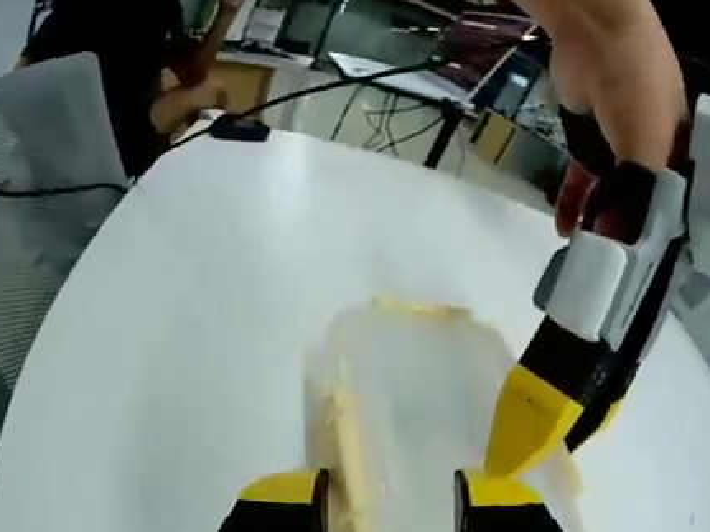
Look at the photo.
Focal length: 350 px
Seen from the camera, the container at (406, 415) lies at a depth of 210 mm.
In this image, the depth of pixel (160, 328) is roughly 207 mm.
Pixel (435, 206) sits 510 mm from the camera.
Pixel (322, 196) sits 421 mm from the camera.
